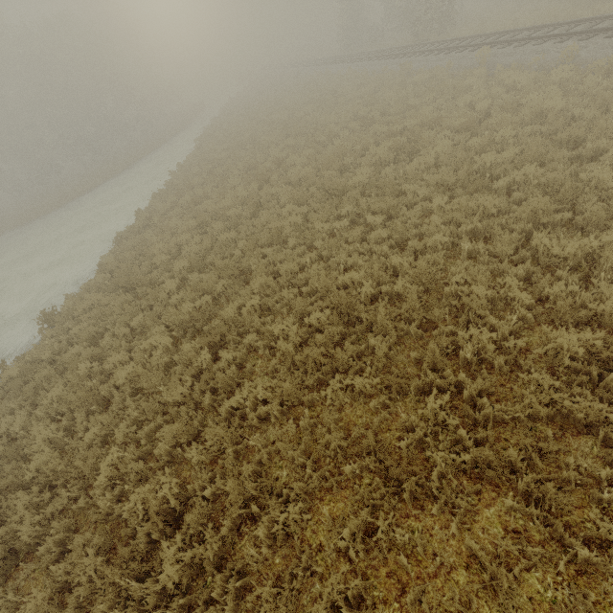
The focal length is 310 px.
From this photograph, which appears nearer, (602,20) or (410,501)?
(410,501)

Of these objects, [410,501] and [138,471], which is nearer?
[410,501]

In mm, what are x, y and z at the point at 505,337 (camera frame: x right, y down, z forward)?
(3311, 519, 5105)

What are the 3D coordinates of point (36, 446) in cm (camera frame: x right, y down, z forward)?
(-576, 300, 655)

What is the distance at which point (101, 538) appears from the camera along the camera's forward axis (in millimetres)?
4922

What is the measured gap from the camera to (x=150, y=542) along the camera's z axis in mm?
4789

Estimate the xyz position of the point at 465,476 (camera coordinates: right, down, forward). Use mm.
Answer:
(2142, 2284, 4117)

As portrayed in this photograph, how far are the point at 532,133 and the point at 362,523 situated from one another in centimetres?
1153

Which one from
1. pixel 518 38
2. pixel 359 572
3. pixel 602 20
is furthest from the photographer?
pixel 518 38

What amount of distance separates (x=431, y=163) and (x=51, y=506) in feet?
41.2

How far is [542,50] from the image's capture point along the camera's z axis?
42.9 ft

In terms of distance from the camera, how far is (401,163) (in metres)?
10.9

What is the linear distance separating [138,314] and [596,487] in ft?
35.7

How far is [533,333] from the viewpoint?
5180 mm

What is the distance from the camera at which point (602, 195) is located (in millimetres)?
6355

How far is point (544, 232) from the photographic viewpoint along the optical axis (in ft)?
20.3

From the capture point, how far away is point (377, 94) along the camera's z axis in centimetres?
1803

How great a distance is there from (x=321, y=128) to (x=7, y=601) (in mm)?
19833

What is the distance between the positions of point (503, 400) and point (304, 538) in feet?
11.5

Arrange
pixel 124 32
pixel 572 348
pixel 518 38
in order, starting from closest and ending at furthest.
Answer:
1. pixel 572 348
2. pixel 518 38
3. pixel 124 32

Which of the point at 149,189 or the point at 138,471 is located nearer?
the point at 138,471
